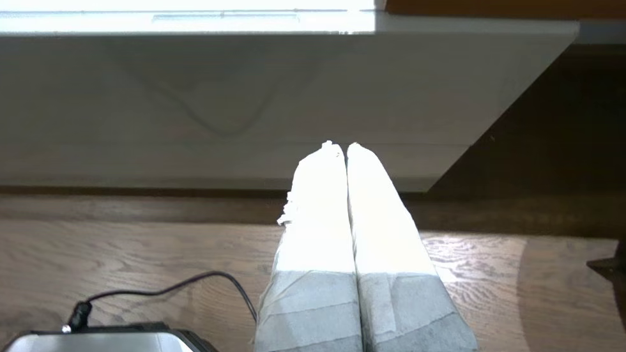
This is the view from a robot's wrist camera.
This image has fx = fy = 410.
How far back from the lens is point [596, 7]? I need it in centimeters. It's 30.1 centimeters away.
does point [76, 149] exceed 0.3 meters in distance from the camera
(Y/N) Y
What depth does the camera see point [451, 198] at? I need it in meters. 0.861 meters from the camera.
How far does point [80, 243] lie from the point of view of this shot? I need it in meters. Point [80, 243] sits about 0.867 meters away.
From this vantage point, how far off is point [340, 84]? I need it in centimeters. Its depth is about 39.7 centimeters.
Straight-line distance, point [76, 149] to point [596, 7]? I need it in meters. My estimate is 0.630 meters.
